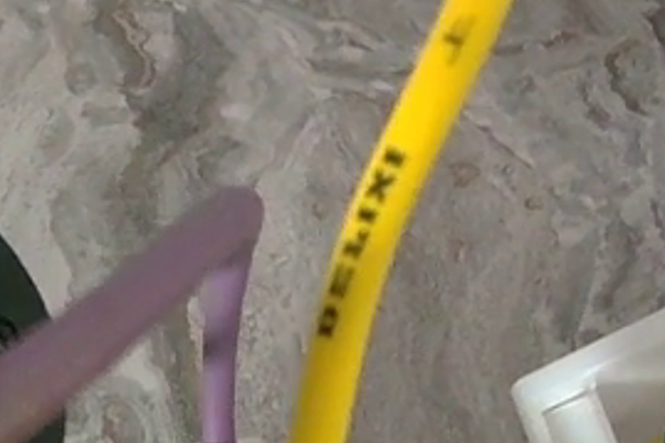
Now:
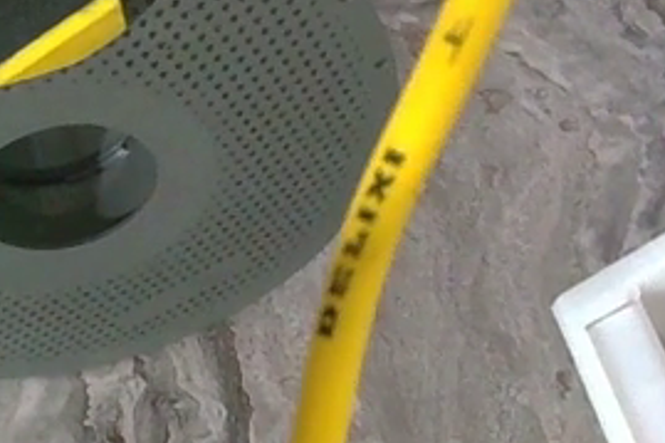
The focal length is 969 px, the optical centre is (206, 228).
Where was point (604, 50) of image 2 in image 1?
[569, 130]
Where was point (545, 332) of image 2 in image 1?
[502, 410]
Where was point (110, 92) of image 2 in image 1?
moved
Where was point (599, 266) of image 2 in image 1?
[557, 348]
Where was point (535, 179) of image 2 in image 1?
[498, 255]
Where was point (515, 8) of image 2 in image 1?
[486, 82]
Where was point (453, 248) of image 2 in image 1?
[418, 321]
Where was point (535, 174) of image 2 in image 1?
[498, 250]
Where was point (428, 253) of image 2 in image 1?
[394, 325]
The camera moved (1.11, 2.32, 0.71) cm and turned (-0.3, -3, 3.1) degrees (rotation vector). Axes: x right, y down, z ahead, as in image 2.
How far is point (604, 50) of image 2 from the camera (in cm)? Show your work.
Same point in image 1: (569, 130)
Lens distortion: small
Corrected for the turn = (569, 130) rotated by (0.3, 3, -3.1) degrees = (622, 101)
Disparity in y = 101 - 50 = 51 px
Pixels from centre = 101 - 228 = -127 px
Depth = (focal length * move down - pixels from centre * move ahead) / disparity = (969 * 2.32 - (-127) * 0.71) / 51 = (2248.08 - (-90.17)) / 51 = 2338.25 / 51 = 45.8 cm
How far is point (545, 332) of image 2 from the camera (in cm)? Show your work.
Same point in image 1: (502, 410)
Lens distortion: small
Corrected for the turn = (502, 410) rotated by (0.3, 3, -3.1) degrees = (568, 390)
Disparity in y = 390 - 332 = 58 px
Pixels from centre = 390 - 228 = 162 px
Depth = (focal length * move down - pixels from centre * move ahead) / disparity = (969 * 2.32 - 162 * 0.71) / 58 = (2248.08 - 115.02) / 58 = 2133.06 / 58 = 36.8 cm
